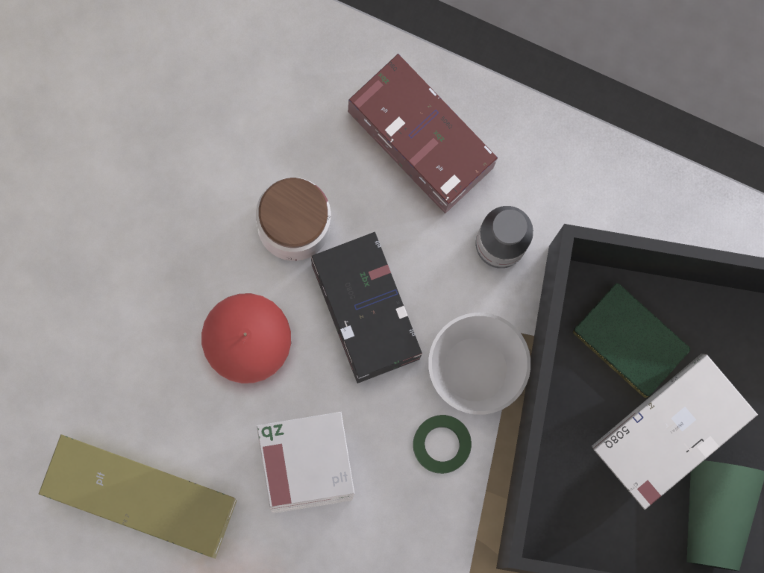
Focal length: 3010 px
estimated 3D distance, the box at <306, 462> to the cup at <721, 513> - 0.39 metres
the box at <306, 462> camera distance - 2.55 metres
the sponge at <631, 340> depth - 2.73 metres
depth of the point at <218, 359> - 2.69 metres
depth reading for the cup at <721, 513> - 2.68 metres
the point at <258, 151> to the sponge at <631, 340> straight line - 0.38 metres
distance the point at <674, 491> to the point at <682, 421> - 0.14 metres
